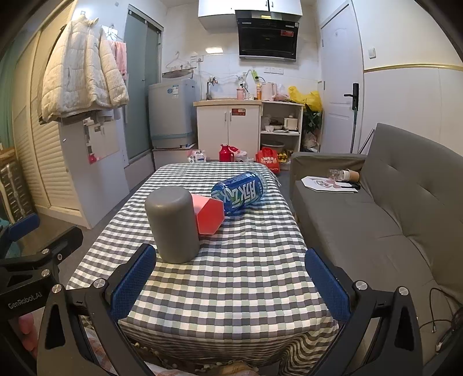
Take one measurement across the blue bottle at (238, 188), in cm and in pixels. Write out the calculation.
True size ≈ 6.5 cm
Edge pixels: (231, 177), (249, 204)
Size in pixels = √((249 − 231)² + (204 − 177)²) = 32 px
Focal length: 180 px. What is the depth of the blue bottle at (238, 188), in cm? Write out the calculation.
Distance from the camera = focal length × true size ÷ size in pixels = 180 × 6.5 ÷ 32 = 36.6 cm
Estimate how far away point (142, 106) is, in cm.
170.3
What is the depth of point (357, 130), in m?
1.156
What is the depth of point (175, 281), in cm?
21.9
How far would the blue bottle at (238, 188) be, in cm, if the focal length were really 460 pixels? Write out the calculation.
Distance from the camera = focal length × true size ÷ size in pixels = 460 × 6.5 ÷ 32 = 93.4 cm
